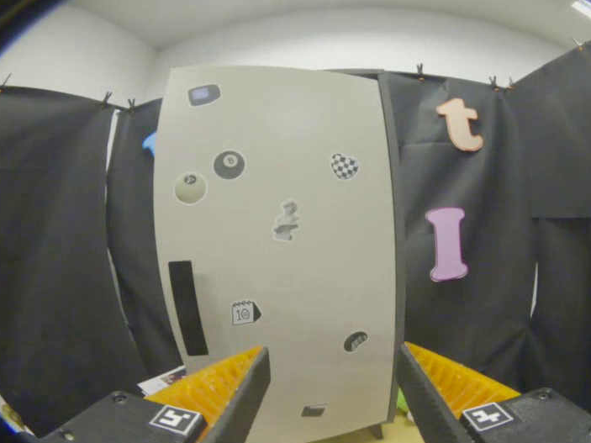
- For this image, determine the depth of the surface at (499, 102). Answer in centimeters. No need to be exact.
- Around 90 centimeters.
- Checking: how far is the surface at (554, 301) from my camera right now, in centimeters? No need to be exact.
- Around 70 centimeters.
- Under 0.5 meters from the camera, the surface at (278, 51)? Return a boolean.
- False
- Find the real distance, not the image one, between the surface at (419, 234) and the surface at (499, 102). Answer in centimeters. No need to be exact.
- Around 87 centimeters.
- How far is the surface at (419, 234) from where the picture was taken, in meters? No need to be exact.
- Around 0.90 meters.
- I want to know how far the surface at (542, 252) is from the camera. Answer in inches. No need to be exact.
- Around 31 inches.
